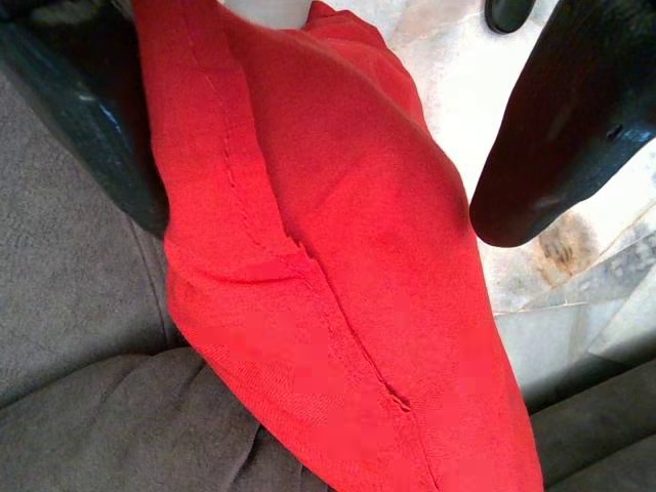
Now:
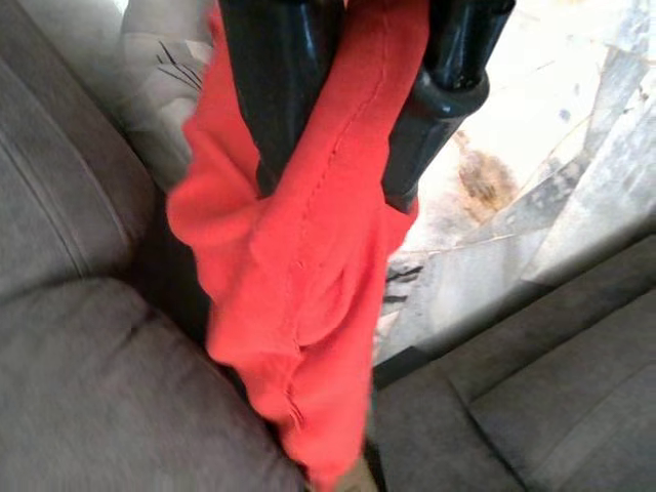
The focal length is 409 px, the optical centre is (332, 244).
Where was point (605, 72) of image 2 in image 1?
out of view
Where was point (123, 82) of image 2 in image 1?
hidden
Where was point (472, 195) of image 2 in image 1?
[547, 255]
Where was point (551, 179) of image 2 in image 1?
[635, 247]
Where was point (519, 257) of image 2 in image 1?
[588, 328]
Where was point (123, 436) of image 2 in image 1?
out of view
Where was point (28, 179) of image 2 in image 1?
hidden
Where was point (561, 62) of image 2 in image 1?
out of view
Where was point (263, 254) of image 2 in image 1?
moved
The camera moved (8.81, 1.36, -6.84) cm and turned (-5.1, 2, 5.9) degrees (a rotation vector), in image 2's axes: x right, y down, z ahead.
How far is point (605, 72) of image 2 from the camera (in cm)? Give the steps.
In image 1: out of view, so can't triangulate
Depth by eye ≈ 80.7 cm
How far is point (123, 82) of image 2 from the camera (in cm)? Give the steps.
In image 1: hidden, so can't triangulate
Depth by eye ≈ 49.1 cm
